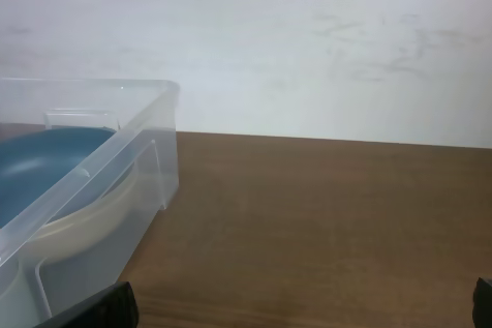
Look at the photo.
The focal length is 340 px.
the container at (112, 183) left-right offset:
Left: 15.7 cm
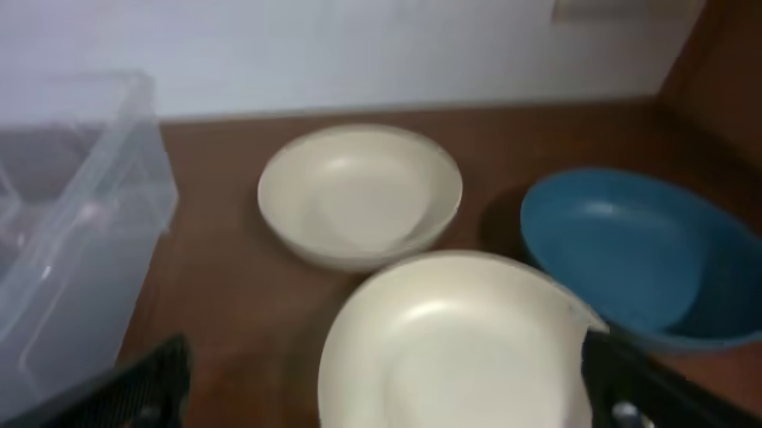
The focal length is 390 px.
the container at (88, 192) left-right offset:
Left: 19.3 cm
